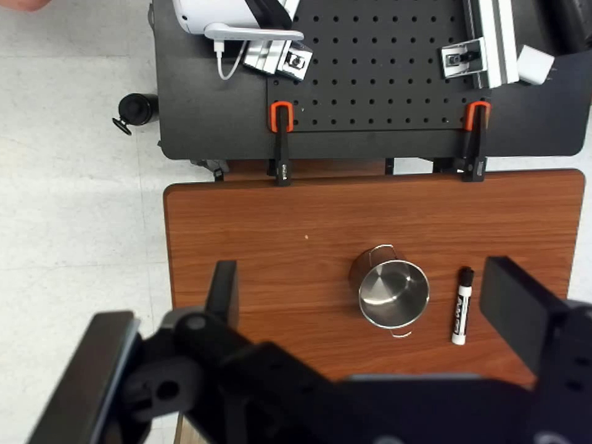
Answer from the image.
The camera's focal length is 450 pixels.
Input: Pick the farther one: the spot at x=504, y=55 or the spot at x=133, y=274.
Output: The spot at x=133, y=274
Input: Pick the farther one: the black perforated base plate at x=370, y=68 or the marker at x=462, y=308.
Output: The marker
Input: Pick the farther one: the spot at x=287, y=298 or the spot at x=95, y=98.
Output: The spot at x=95, y=98
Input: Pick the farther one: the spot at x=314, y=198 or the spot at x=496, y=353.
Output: The spot at x=496, y=353
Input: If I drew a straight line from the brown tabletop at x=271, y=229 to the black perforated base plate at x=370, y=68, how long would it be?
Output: 0.255 m
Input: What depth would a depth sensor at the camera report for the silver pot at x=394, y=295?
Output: 0.670 m
